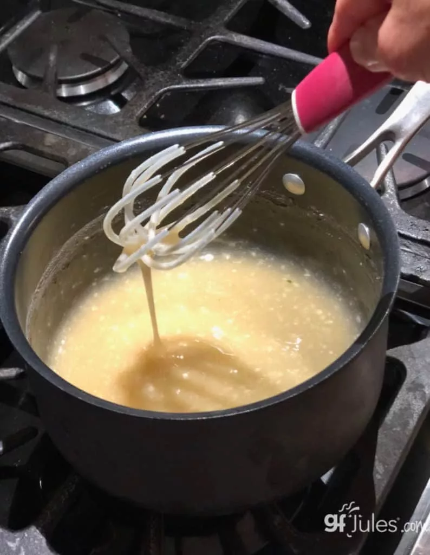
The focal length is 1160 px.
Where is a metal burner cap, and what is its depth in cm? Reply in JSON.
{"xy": [72, 51], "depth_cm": 75.9}
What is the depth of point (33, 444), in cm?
61.0
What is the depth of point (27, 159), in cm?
70.4
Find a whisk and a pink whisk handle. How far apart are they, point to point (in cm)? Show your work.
Whisk: at (227, 171), depth ≈ 63.2 cm
Pink whisk handle: at (333, 90), depth ≈ 51.8 cm
Gap in the image plane ≈ 5.3 cm
Depth gap = 63.2 - 51.8 = 11.4 cm
Straight-line distance = √(gap in the image plane² + depth gap²) = √(5.3² + 11.4²) = 12.6 cm
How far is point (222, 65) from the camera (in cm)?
77.0
